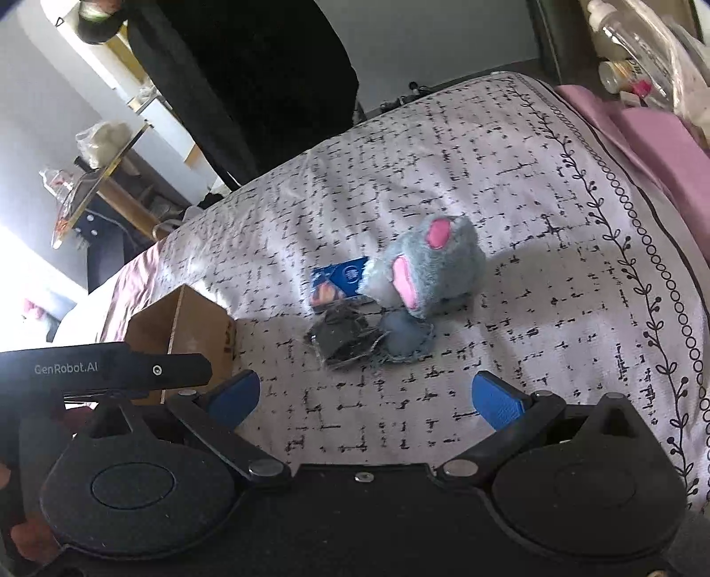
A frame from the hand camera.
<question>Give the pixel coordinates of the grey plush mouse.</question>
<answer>(x=437, y=266)</answer>
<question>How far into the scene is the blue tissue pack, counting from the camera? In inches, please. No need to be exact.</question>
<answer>Approximately 14 inches.</answer>
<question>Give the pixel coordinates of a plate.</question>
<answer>Not in this picture.</answer>
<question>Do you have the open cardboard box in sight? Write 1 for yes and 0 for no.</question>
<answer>1</answer>
